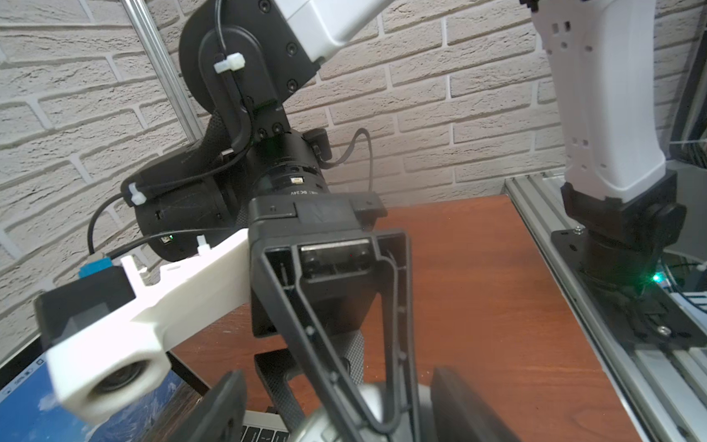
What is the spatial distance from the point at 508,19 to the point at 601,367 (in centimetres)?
51.3

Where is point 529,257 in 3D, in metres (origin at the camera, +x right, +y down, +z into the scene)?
(0.279, 0.054, 0.459)

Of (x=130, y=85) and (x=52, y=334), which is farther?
(x=130, y=85)

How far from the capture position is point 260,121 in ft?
0.610

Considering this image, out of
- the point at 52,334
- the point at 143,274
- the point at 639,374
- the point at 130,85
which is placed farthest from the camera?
the point at 130,85

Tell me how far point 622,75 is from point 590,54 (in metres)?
0.034

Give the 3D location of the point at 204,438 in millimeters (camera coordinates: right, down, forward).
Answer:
(-35, 48, 64)

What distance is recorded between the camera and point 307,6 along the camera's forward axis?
0.169m

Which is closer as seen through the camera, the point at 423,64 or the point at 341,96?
the point at 423,64

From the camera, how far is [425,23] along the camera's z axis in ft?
1.709

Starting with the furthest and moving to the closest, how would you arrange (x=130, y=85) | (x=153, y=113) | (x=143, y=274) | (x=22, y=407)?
1. (x=153, y=113)
2. (x=130, y=85)
3. (x=22, y=407)
4. (x=143, y=274)

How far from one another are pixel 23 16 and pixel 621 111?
2.595ft

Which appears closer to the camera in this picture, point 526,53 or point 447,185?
point 526,53

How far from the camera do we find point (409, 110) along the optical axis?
59.6 centimetres

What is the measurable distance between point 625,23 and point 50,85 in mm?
739

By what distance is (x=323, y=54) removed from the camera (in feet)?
0.594

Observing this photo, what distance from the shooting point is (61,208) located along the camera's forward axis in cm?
43.5

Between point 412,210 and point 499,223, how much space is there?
180mm

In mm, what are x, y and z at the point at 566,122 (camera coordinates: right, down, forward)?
(214, -93, 292)

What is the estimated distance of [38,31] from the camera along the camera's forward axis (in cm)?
42.7

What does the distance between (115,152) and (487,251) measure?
71.5cm

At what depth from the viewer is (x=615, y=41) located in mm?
226

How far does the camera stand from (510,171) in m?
0.628
